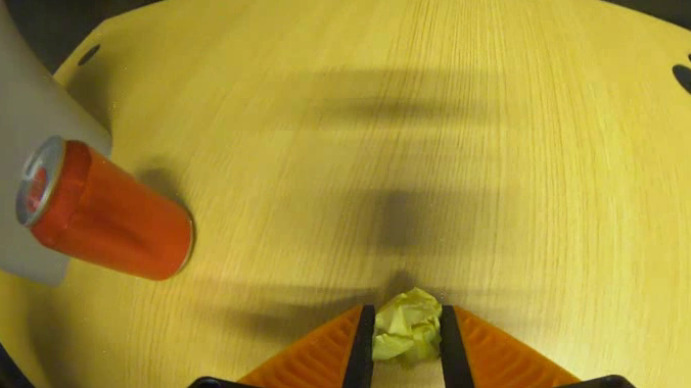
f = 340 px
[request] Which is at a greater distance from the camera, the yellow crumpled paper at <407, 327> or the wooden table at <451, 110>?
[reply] That would be the wooden table.
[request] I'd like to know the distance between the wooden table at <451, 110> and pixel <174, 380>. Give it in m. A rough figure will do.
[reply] It comes to 0.26 m.
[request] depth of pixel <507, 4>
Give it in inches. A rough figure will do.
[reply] That's 9 in.
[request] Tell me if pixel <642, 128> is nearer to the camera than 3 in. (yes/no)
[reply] no
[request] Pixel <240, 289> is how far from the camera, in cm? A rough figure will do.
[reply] That's 17 cm.
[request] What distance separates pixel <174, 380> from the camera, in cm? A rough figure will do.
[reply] Close to 15 cm.
